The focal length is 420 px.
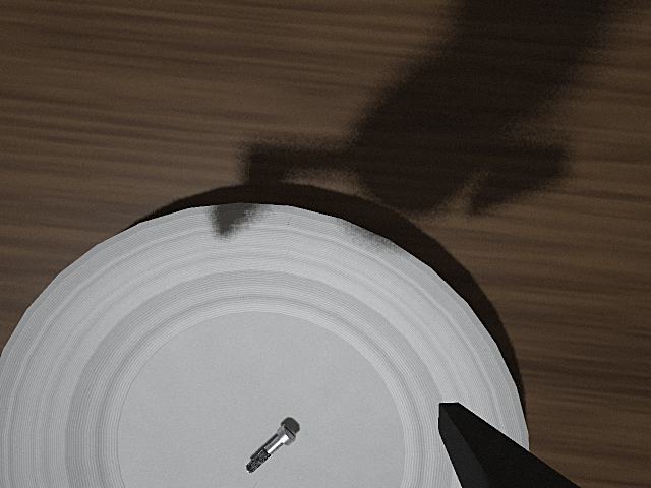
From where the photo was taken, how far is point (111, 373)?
0.208 m

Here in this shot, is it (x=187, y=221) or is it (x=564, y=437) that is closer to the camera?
(x=187, y=221)

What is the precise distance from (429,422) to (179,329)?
132 millimetres

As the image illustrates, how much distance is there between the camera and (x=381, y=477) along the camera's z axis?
0.215 metres

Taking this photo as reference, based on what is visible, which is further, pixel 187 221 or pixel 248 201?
pixel 248 201

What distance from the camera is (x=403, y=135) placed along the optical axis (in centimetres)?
20.0

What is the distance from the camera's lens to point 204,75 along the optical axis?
0.199m

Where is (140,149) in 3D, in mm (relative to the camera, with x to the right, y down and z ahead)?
(-90, -46, 204)

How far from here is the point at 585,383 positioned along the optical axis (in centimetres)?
21.1

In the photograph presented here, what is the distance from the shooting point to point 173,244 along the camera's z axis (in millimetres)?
188

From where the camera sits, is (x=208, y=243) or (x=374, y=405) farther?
(x=374, y=405)

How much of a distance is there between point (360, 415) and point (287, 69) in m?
0.173

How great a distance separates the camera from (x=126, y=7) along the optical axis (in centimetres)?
19.7

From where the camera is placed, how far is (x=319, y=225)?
0.181 m

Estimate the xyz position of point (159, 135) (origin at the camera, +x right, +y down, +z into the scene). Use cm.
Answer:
(-8.0, -5.2, 20.3)

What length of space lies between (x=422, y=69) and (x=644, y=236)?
13.3 centimetres

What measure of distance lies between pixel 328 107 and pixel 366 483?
189 millimetres

